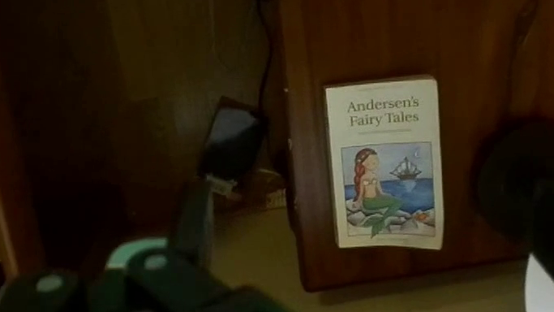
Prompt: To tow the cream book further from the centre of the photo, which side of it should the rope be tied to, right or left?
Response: right

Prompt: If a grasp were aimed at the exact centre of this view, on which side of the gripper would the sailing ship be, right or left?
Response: right

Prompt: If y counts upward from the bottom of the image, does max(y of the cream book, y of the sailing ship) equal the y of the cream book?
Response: yes

